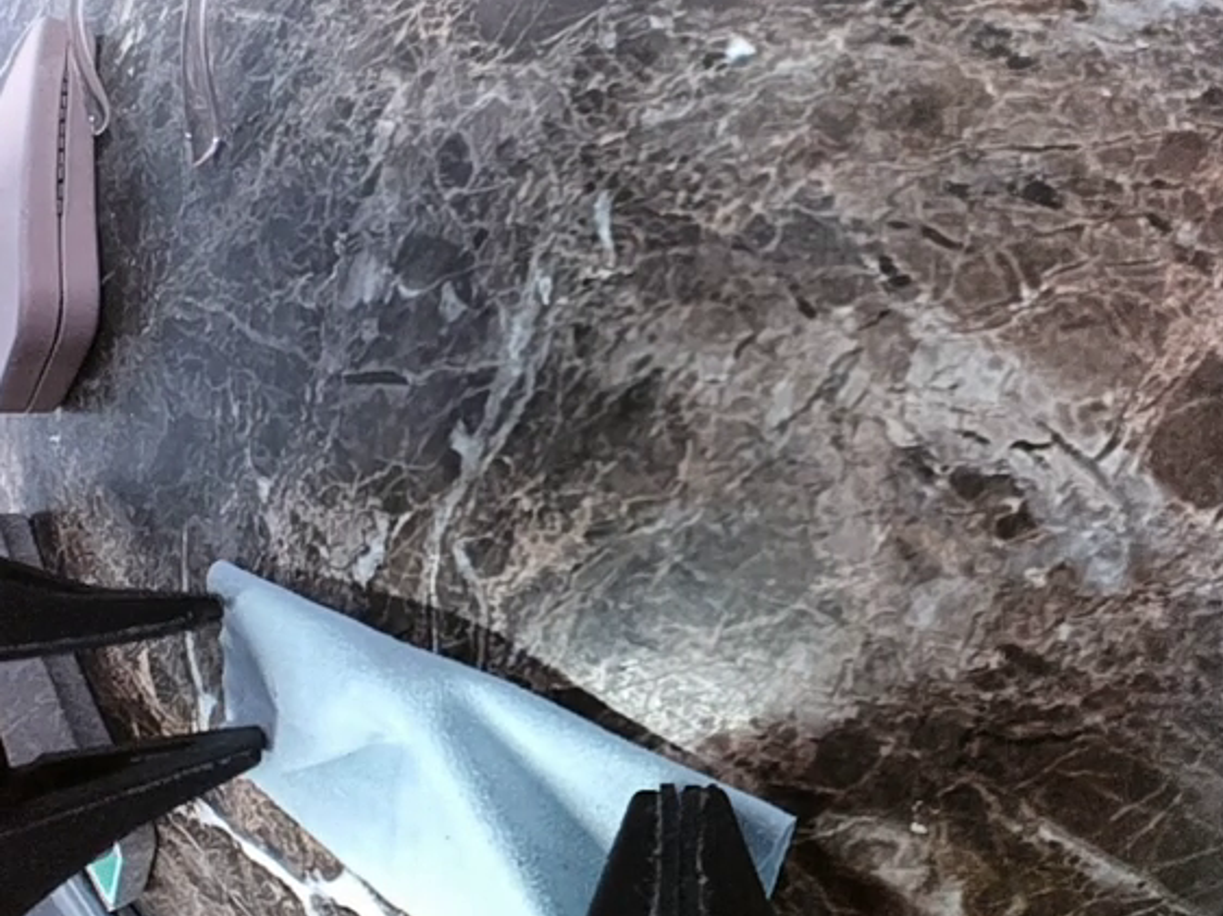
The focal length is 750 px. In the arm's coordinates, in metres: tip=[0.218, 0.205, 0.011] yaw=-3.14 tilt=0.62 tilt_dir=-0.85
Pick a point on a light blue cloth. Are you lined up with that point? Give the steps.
Light blue cloth: pixel (462, 793)
Going straight down, the gripper lands at: (693, 805)
Error right in the image: about -0.039 m
Error up in the image: about -0.005 m
Image right, in the arm's axes = (cos(yaw), sin(yaw)) = (cos(-3.14), sin(-3.14)) = (-1.000, -0.002)
Image up, in the arm's axes = (-sin(yaw), cos(yaw)) = (0.002, -1.000)
Move = error right * image right + error up * image up = -0.039 * (-1.000, -0.002) + (-0.005) * (0.002, -1.000) = (0.039, 0.005) m
Target = tip + move = (0.218, 0.205) + (0.039, 0.005) = (0.257, 0.210) m
Distance to move = sqrt(0.039^2 + 0.005^2) = 0.039 m
Lined up (within 0.02 m)? 0.039 >= 0.02, so no
